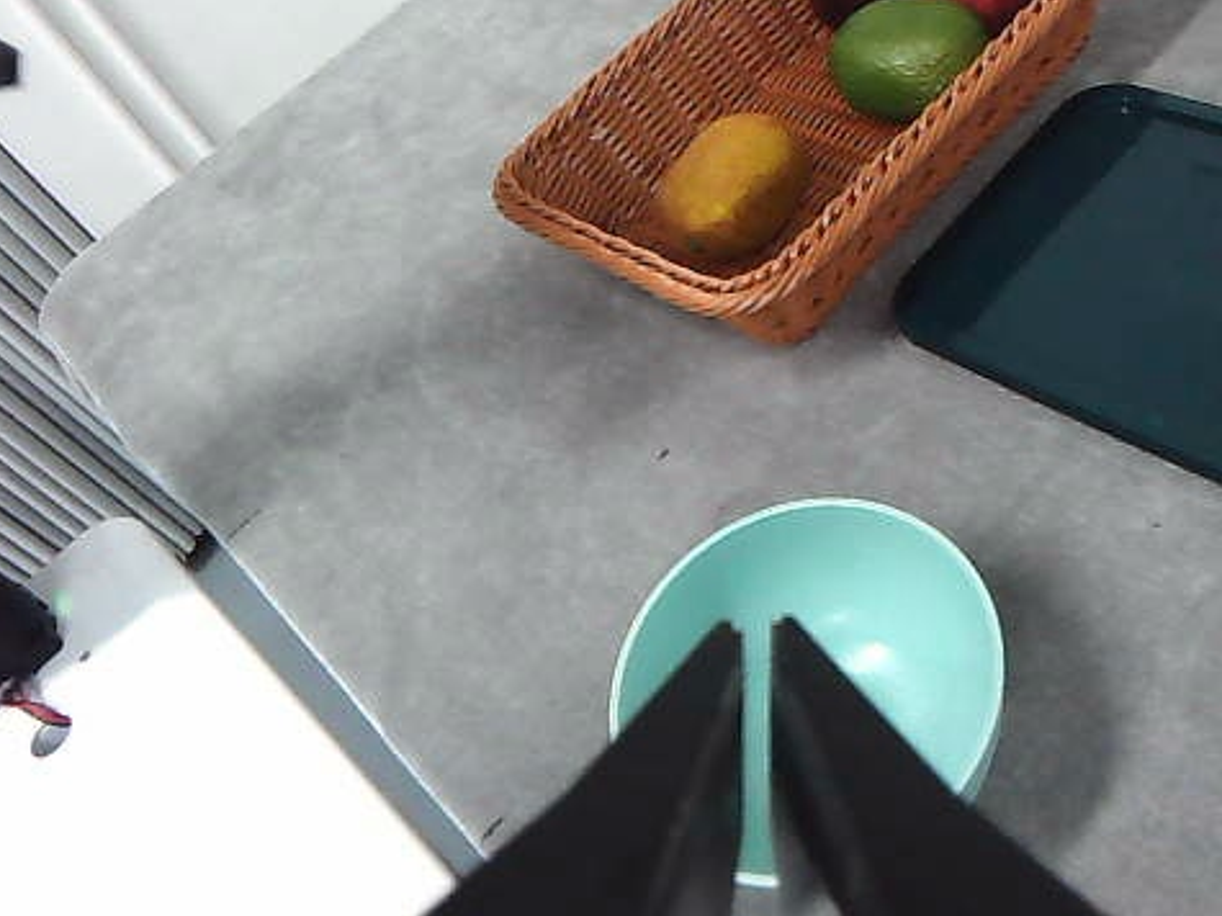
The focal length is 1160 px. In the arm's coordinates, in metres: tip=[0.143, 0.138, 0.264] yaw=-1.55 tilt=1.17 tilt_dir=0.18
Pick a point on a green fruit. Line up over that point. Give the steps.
Green fruit: pixel (899, 50)
Going straight down, the gripper lands: below the picture
Error right in the picture ≈ 0.004 m
Error up in the picture ≈ 0.397 m
Picture right, in the arm's axes = (cos(yaw), sin(yaw)) = (cos(-1.55), sin(-1.55)) = (0.021, -1.000)
Picture up, in the arm's axes = (-sin(yaw), cos(yaw)) = (1.000, 0.021)
Move = error right · picture right + error up · picture up = 0.004 · (0.021, -1.000) + 0.397 · (1.000, 0.021) = (0.397, 0.004) m
Target = tip + move = (0.143, 0.138) + (0.397, 0.004) = (0.540, 0.142) m
Distance to move = √(0.397² + 0.004²) = 0.397 m
Lined up before the move (within 0.02 m)? 0.397 ≥ 0.02, so no
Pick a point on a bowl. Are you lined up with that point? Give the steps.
Bowl: pixel (888, 595)
Going straight down, the gripper lands: below the picture
Error right in the picture ≈ -0.033 m
Error up in the picture ≈ 0.150 m
Picture right, in the arm's axes = (cos(yaw), sin(yaw)) = (cos(-1.55), sin(-1.55)) = (0.021, -1.000)
Picture up, in the arm's axes = (-sin(yaw), cos(yaw)) = (1.000, 0.021)
Move = error right · picture right + error up · picture up = -0.033 · (0.021, -1.000) + 0.150 · (1.000, 0.021) = (0.149, 0.036) m
Target = tip + move = (0.143, 0.138) + (0.149, 0.036) = (0.292, 0.174) m
Distance to move = √(0.149² + 0.036²) = 0.153 m
Lined up (within 0.02 m)? 0.153 ≥ 0.02, so no
